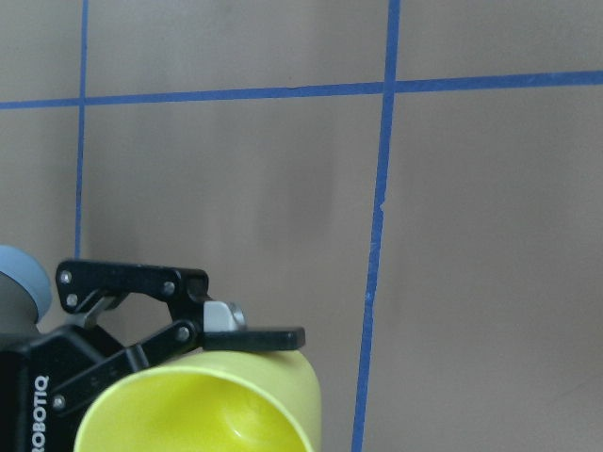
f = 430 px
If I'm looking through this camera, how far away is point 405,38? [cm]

37.2 cm

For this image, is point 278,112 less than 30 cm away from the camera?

No

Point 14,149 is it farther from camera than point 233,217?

Yes

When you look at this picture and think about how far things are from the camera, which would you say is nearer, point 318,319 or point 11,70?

Point 318,319

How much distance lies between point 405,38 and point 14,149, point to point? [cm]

56.5 cm

